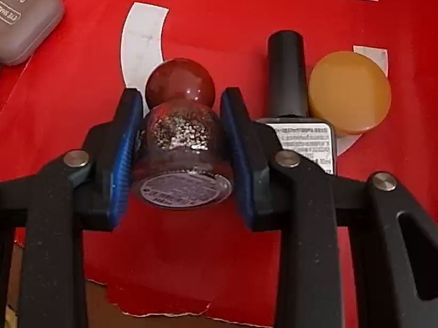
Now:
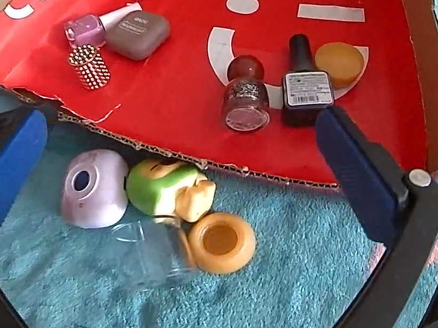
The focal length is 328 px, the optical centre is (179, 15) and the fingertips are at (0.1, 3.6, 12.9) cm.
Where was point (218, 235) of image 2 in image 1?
out of view
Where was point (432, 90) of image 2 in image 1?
out of view
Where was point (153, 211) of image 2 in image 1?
out of view
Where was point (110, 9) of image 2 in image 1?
out of view
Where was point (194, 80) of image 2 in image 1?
[94, 105]
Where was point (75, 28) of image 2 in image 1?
out of view
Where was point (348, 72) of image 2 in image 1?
[365, 116]
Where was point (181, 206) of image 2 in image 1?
out of view
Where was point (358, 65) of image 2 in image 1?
[377, 102]
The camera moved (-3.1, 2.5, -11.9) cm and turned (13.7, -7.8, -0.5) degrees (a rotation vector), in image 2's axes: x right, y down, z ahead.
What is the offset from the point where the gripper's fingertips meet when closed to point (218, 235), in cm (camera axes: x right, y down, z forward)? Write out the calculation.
Match in image 1: out of view, so can't triangulate
Depth ≈ 14.1 cm
Right of the camera ≈ 2.0 cm
Down from the camera ≈ 11.4 cm
Offset = (right, down, depth) − fingertips = (2.0, 11.4, 14.1) − (0.1, 3.6, 12.9) = (1.9, 7.8, 1.2) cm
Between the fingers? no
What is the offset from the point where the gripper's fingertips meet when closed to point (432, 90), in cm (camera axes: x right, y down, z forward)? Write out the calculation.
Match in image 1: out of view, so can't triangulate
Depth ≈ 14.2 cm
Right of the camera ≈ 14.4 cm
Down from the camera ≈ 4.3 cm
Offset = (right, down, depth) − fingertips = (14.4, 4.3, 14.2) − (0.1, 3.6, 12.9) = (14.3, 0.7, 1.3) cm
Between the fingers? no
